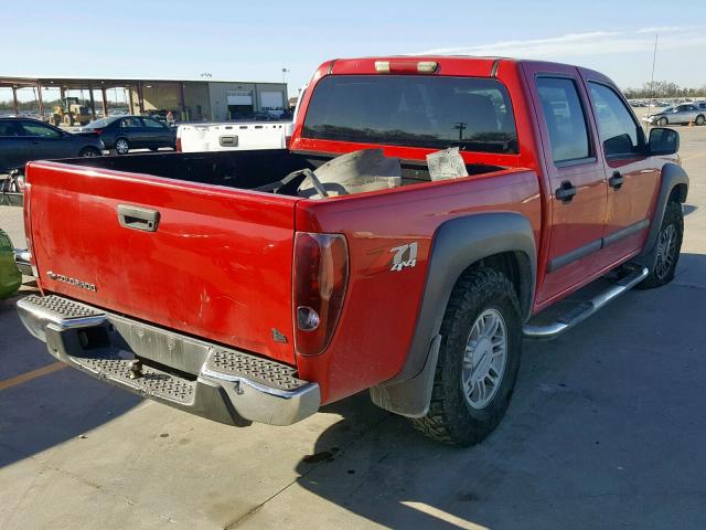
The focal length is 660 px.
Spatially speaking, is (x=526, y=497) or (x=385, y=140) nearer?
(x=526, y=497)

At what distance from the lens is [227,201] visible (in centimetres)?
252

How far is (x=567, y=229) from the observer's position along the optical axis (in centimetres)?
407

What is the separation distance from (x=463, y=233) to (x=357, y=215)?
2.28 feet

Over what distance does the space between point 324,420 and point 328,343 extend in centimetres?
145

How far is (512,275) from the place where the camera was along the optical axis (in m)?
3.77

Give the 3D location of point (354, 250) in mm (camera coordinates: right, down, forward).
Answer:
(6, -56, 2479)

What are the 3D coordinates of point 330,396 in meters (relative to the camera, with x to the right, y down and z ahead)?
(-0.09, 0.51, 2.58)

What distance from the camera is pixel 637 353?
476 centimetres

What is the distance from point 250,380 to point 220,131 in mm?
7696

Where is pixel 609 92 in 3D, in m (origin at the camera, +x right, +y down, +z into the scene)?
(1.92, -1.29, 4.97)

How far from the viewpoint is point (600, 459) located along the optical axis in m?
3.35

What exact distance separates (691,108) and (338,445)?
44.8 metres

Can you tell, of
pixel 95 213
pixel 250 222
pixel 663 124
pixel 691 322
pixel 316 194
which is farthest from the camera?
pixel 663 124

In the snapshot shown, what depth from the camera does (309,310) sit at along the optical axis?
243cm

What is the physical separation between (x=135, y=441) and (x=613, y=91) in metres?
4.14

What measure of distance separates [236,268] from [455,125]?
212cm

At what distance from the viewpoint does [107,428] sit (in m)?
3.71

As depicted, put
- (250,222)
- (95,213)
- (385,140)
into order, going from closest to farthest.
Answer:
1. (250,222)
2. (95,213)
3. (385,140)

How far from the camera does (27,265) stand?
3.84 meters

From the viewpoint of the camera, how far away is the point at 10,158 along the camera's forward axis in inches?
607

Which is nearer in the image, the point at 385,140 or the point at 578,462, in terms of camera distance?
the point at 578,462

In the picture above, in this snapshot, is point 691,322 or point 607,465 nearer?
point 607,465
